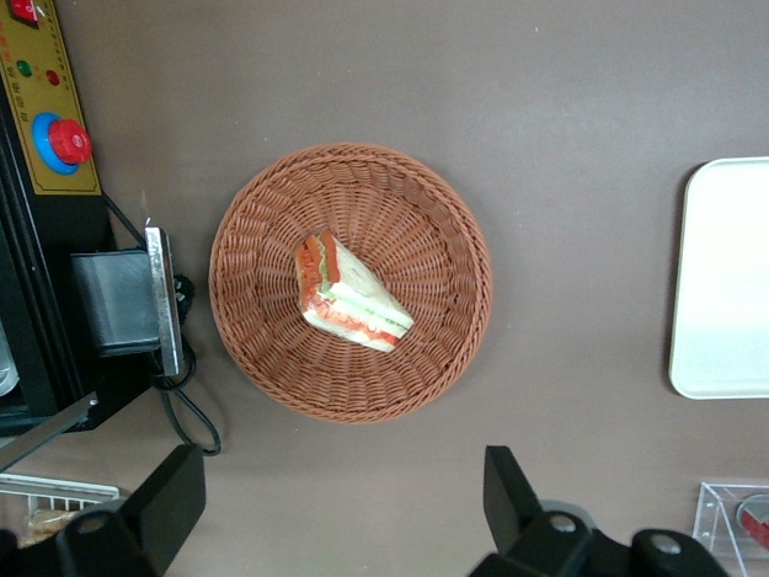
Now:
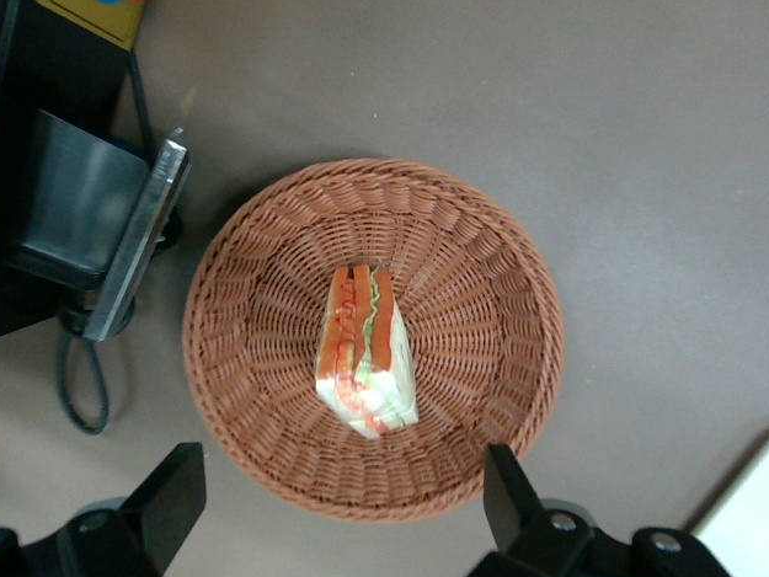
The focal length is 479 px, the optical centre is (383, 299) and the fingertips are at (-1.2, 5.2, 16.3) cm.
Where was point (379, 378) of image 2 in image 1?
[336, 290]
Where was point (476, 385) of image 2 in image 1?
[440, 274]
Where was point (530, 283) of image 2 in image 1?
[418, 180]
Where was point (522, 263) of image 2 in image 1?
[404, 171]
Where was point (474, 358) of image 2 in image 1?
[425, 256]
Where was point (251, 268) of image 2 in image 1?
[246, 283]
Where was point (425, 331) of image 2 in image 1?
[379, 256]
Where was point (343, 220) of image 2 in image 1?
[285, 216]
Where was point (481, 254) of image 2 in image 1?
[383, 182]
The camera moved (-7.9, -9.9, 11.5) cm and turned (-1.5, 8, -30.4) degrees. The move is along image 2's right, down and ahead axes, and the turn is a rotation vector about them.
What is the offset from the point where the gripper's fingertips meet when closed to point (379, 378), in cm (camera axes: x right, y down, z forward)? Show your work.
In image 1: (336, 290)
Lens distortion: small
Corrected for the turn = (336, 290) rotated by (1.5, -8, 30.4) degrees = (285, 237)
Shift in y = 237 - 378 = -141 px
Pixels from centre = 237 - 299 = -62 px
Depth = (focal length * move down - pixels from centre * move ahead) / shift = (479 * (-9.9) - (-62) * 11.5) / (-141) = (-4742.1 - (-713)) / (-141) = -4029.1 / (-141) = 28.6 cm
Right of the camera = (x - centre x) * depth / focal length = (379 - 383) * 28.6 / 479 = -0.2 cm
Down from the camera = (y - centre y) * depth / focal length = (378 - 299) * 28.6 / 479 = 4.7 cm
Offset = (right, down, depth) - fingertips = (-0.2, 4.7, 28.6) - (-1.2, 5.2, 16.3) = (1.0, -0.5, 12.3) cm
Would closing now pinch that exact spot? no
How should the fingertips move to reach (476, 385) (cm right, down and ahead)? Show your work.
In image 1: (440, 274)
Lens distortion: small
Corrected for the turn = (440, 274) rotated by (1.5, -8, 30.4) degrees = (384, 277)
Shift in y = 277 - 385 = -108 px
Pixels from centre = 277 - 299 = -22 px
Depth = (focal length * move down - pixels from centre * move ahead) / shift = (479 * (-9.9) - (-22) * 11.5) / (-108) = (-4742.1 - (-253)) / (-108) = -4489.1 / (-108) = 41.6 cm
Right of the camera = (x - centre x) * depth / focal length = (476 - 383) * 41.6 / 479 = 8.1 cm
Down from the camera = (y - centre y) * depth / focal length = (385 - 299) * 41.6 / 479 = 7.5 cm
Offset = (right, down, depth) - fingertips = (8.1, 7.5, 41.6) - (-1.2, 5.2, 16.3) = (9.3, 2.3, 25.3) cm
Would closing now pinch that exact spot? no
